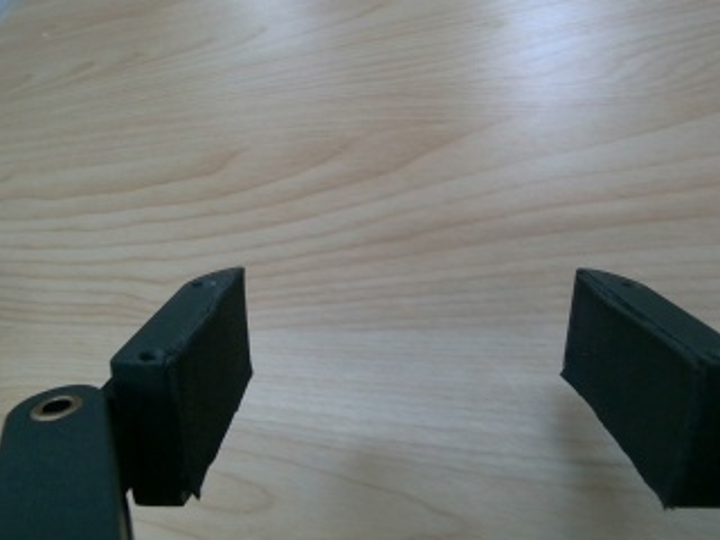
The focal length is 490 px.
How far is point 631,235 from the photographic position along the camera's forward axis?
0.451 ft

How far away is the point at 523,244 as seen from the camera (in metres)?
0.15

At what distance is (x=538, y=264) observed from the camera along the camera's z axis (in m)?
0.14

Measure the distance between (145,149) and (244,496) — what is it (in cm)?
17.0

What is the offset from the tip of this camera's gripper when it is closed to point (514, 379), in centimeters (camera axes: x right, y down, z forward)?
(2.9, 2.2, 1.2)

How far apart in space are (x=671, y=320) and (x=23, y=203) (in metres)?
0.27

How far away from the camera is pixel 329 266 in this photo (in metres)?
0.16

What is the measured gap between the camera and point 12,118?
290 mm

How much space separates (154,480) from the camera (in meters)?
0.07

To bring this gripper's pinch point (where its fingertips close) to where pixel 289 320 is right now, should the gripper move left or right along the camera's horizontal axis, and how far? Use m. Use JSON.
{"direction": "left", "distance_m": 0.033}

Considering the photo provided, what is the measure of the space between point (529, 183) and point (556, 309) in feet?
0.15

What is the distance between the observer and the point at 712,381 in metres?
0.06

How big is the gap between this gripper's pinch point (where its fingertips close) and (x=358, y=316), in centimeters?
3.8

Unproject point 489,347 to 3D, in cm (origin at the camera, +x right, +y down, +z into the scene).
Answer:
(3.5, 2.1, 13.1)

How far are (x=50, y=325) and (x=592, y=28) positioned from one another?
0.24 metres

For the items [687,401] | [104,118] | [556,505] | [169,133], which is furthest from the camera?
[104,118]

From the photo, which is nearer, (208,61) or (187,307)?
(187,307)

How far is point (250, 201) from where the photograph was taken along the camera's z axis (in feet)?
0.62

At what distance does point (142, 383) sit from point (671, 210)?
14.2cm

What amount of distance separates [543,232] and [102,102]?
246mm

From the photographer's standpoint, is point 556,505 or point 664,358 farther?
point 556,505

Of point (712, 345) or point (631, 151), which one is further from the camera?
point (631, 151)

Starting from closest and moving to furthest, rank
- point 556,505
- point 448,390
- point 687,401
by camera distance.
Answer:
point 687,401
point 556,505
point 448,390

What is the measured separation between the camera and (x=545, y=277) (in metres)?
0.14

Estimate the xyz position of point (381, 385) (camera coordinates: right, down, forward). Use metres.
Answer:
(0.006, 0.032, 0.134)

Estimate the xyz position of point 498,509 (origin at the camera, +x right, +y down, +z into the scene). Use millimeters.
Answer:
(31, 54, 110)

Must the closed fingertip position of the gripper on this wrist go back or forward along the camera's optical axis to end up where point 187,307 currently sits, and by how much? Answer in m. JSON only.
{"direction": "back", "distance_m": 0.029}
